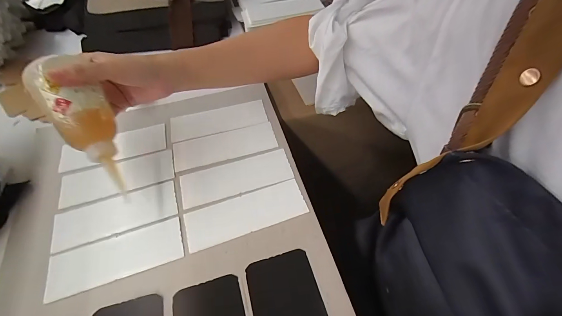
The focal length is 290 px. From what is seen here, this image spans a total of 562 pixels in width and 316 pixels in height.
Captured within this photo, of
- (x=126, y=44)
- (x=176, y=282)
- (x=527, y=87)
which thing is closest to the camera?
(x=527, y=87)

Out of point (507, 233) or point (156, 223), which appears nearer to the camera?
point (507, 233)

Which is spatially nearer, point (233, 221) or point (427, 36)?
point (427, 36)

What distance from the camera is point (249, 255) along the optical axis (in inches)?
12.80

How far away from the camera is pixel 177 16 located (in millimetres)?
556

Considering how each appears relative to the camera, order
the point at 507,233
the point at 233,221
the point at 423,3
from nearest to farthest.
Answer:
1. the point at 507,233
2. the point at 423,3
3. the point at 233,221

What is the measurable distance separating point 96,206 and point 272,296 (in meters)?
0.248

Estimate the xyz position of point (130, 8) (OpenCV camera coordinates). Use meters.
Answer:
(-0.293, -0.291, 0.556)

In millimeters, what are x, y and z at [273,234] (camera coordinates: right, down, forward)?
(-9, 91, 339)

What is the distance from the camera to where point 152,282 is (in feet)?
1.018

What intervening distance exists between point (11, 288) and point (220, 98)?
0.348 m

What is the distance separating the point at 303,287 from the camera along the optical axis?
1.001ft

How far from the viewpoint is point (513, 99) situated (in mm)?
196

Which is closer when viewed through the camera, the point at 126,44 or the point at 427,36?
the point at 427,36

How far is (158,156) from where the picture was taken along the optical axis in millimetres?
415

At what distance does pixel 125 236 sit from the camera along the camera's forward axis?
0.342m

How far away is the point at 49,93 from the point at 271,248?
288 millimetres

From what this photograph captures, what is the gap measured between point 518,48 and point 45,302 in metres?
0.480

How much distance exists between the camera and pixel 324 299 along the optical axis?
0.974ft

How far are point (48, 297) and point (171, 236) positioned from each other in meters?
0.135

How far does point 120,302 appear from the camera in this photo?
300 millimetres

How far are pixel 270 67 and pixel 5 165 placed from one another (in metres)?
0.393

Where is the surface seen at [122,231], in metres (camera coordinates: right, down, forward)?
(-0.192, 0.088, 0.345)
